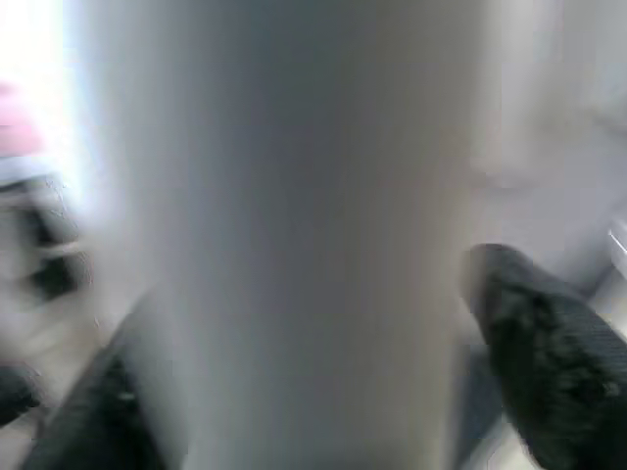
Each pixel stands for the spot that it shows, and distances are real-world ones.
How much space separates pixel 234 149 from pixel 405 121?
0.123 feet

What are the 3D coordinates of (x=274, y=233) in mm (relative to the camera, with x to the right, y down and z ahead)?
(-10, 0, 91)

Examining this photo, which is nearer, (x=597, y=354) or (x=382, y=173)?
(x=597, y=354)

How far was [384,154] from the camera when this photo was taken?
3.33 inches

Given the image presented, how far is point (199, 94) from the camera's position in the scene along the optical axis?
0.086 meters

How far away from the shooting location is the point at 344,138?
0.085 metres

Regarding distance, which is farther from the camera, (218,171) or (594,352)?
(218,171)

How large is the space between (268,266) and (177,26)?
0.054 m

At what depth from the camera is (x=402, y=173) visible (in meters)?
0.085

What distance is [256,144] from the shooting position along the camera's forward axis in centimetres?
8.7

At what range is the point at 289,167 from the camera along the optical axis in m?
0.087

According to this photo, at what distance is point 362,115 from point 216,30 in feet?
0.115

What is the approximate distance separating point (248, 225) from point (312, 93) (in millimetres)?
33

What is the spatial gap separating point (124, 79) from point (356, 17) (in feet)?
0.209

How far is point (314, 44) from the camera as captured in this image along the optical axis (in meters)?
0.079

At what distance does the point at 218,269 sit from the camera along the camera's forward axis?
3.75 inches

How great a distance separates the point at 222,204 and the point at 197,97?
0.080 feet

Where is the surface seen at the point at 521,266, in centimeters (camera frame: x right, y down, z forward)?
(4.3, 0.7, 8.4)

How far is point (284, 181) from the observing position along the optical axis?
0.088 m

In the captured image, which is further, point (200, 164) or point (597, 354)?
point (200, 164)

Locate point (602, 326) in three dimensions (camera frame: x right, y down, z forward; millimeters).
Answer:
(47, 15, 65)
